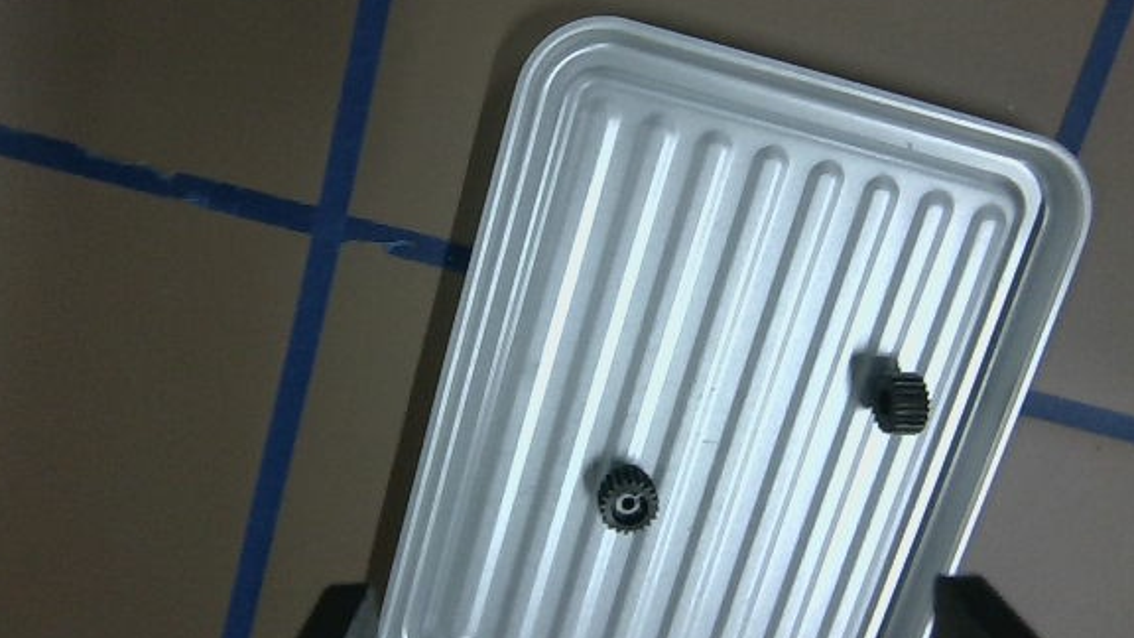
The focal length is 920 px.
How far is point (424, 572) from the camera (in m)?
0.334
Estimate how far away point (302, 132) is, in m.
0.301
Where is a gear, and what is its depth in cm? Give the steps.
Pixel: (627, 491)
Edges: (604, 522), (649, 477)
Apparent size = sqrt((649 - 604)^2 + (522 - 477)^2) = 64 px
Physical size: about 2.2 cm
Depth = focal length * physical size / apparent size = 920 * 2.2 / 64 = 31.6 cm
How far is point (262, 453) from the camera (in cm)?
32.5
